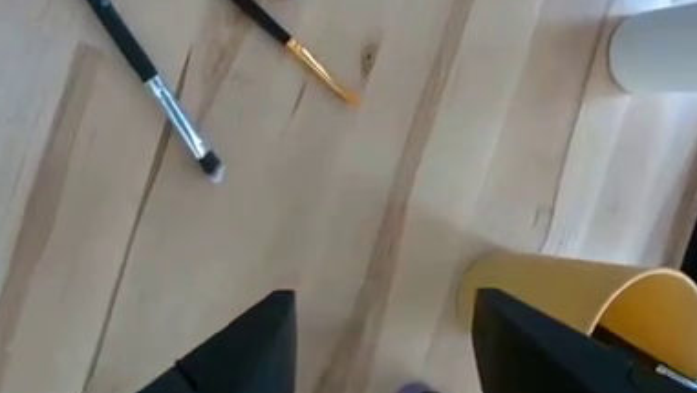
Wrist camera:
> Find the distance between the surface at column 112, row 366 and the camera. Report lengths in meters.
0.269m
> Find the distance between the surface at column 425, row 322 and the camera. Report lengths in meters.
0.337m
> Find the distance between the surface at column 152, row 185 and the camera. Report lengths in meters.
0.268m
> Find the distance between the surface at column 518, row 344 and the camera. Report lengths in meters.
0.086m
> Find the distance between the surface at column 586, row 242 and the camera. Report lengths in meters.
0.378m
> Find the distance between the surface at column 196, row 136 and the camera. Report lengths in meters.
0.269m
